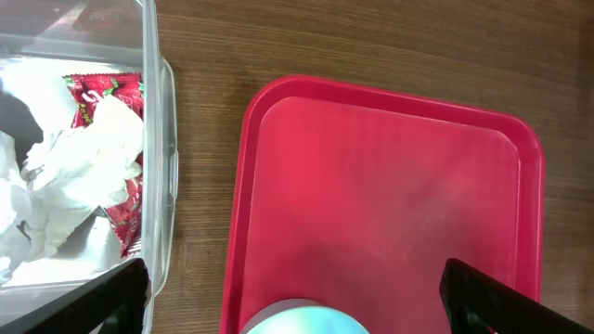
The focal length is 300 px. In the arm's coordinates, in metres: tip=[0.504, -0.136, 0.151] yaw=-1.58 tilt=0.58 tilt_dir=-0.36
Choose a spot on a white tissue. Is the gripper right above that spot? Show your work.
White tissue: at (79, 168)
Where the gripper would land: (253, 225)
Gap right in the image ≈ -0.115 m
Gap up in the image ≈ 0.040 m
Image right, in the arm's axes = (cos(yaw), sin(yaw)) = (cos(-1.58), sin(-1.58)) = (-0.009, -1.000)
Image up, in the arm's axes = (-sin(yaw), cos(yaw)) = (1.000, -0.009)
Move = gap right × image right + gap up × image up = -0.115 × (-0.009, -1.000) + 0.040 × (1.000, -0.009) = (0.041, 0.115) m
Goal = tip + move = (0.504, -0.136) + (0.041, 0.115) = (0.545, -0.021) m
Length of the move = √(0.041² + 0.115²) = 0.122 m
Lined up (within 0.02 m)? 0.122 ≥ 0.02, so no
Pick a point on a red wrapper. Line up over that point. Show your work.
Red wrapper: at (121, 84)
Where the gripper would land: (253, 225)
Gap right in the image ≈ -0.096 m
Gap up in the image ≈ 0.099 m
Image right, in the arm's axes = (cos(yaw), sin(yaw)) = (cos(-1.58), sin(-1.58)) = (-0.009, -1.000)
Image up, in the arm's axes = (-sin(yaw), cos(yaw)) = (1.000, -0.009)
Move = gap right × image right + gap up × image up = -0.096 × (-0.009, -1.000) + 0.099 × (1.000, -0.009) = (0.100, 0.095) m
Goal = tip + move = (0.504, -0.136) + (0.100, 0.095) = (0.604, -0.041) m
Length of the move = √(0.100² + 0.095²) = 0.138 m
Lined up before moving (within 0.02 m)? 0.138 ≥ 0.02, so no
